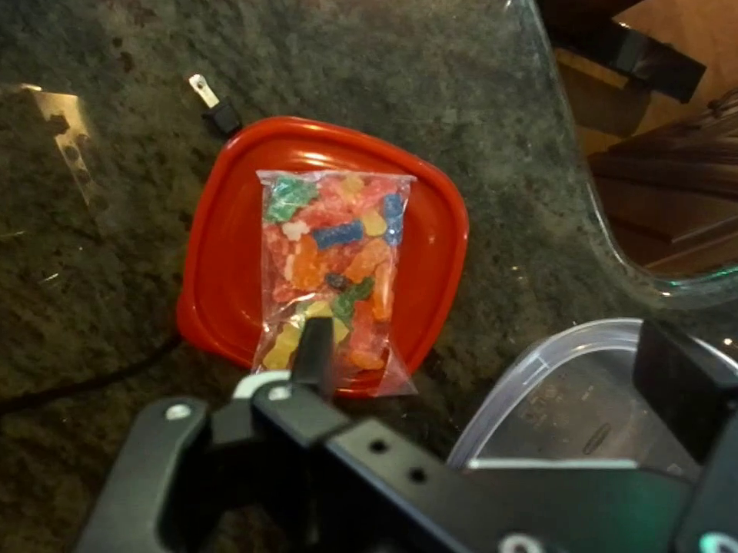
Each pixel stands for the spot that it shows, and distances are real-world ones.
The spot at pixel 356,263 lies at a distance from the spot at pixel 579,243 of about 13.5 centimeters.
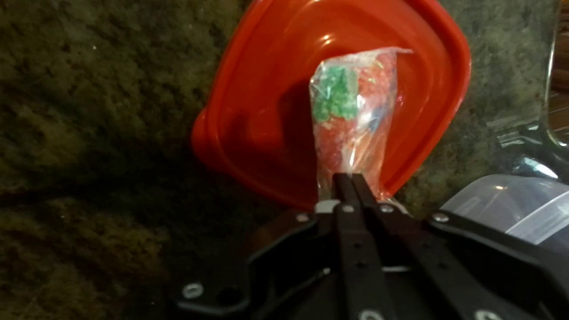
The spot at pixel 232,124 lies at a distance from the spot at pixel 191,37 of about 5.6 centimeters.
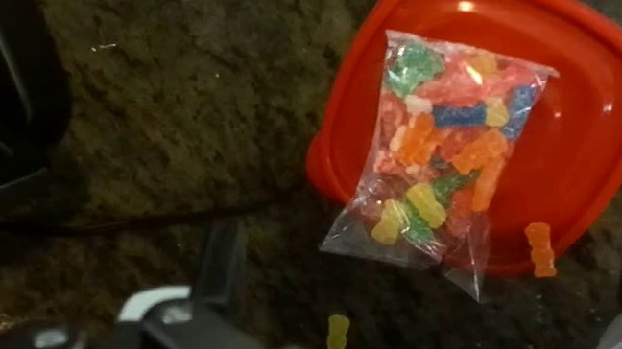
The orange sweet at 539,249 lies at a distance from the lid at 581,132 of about 6.7 centimeters.
